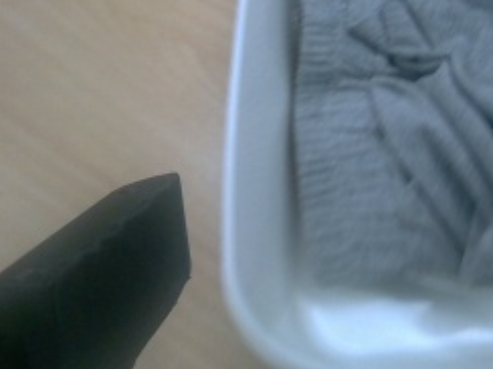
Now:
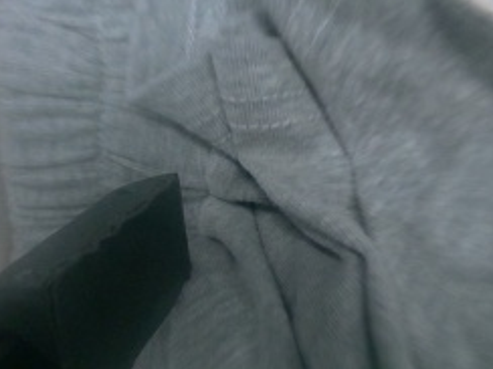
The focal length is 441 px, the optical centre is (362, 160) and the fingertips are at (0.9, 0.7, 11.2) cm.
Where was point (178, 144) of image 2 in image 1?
[364, 49]
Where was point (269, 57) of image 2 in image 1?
[403, 8]
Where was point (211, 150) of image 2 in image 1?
[377, 51]
